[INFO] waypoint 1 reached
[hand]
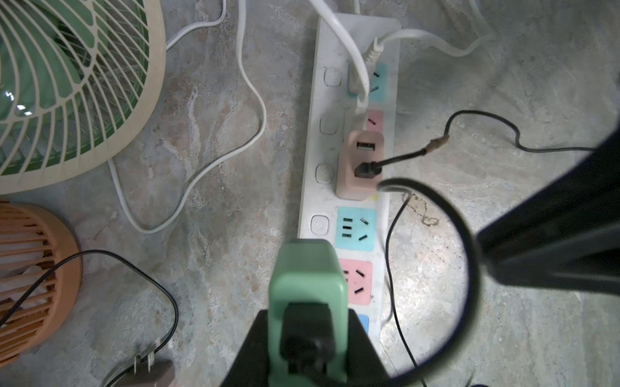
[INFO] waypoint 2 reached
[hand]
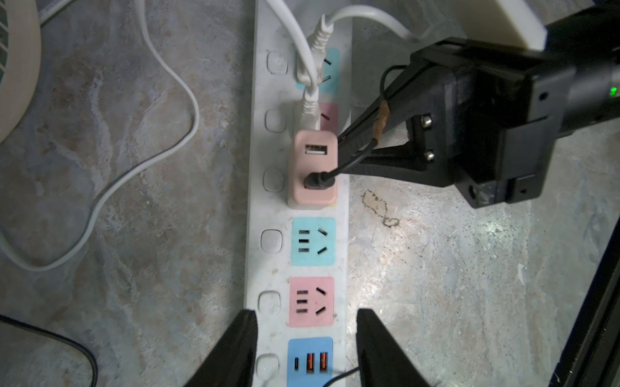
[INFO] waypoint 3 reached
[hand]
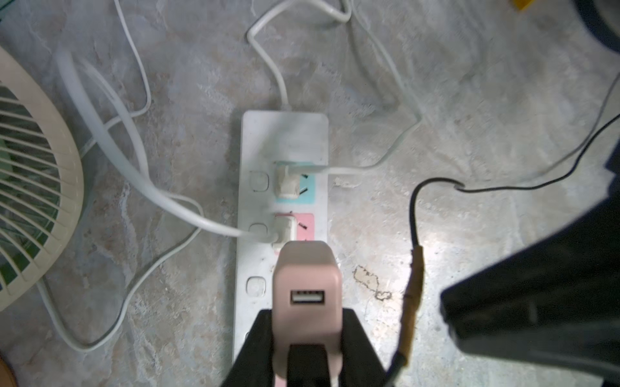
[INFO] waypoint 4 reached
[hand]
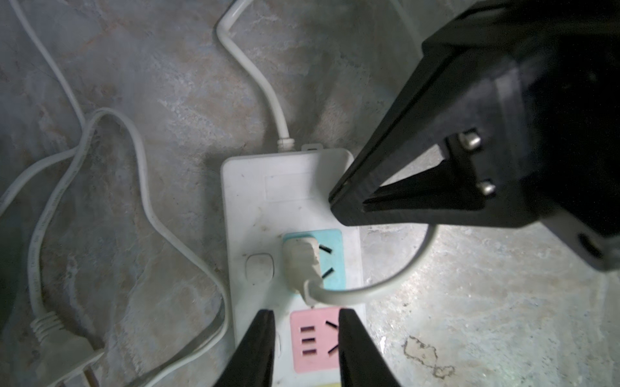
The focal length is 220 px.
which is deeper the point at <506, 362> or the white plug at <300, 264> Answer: point at <506, 362>
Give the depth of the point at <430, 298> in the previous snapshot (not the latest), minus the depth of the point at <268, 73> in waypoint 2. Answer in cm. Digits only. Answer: 5.5
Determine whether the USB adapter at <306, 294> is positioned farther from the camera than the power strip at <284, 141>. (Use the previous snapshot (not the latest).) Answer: No
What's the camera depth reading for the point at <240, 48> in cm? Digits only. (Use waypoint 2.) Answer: 18.8
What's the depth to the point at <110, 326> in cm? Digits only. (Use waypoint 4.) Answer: 14.5
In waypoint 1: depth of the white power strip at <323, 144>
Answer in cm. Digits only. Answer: 19.1
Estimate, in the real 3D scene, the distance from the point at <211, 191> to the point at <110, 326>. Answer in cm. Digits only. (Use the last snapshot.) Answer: 10.8
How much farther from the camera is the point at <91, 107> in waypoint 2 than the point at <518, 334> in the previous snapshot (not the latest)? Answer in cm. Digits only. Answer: 11.4
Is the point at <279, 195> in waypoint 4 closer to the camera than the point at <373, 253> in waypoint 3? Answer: Yes
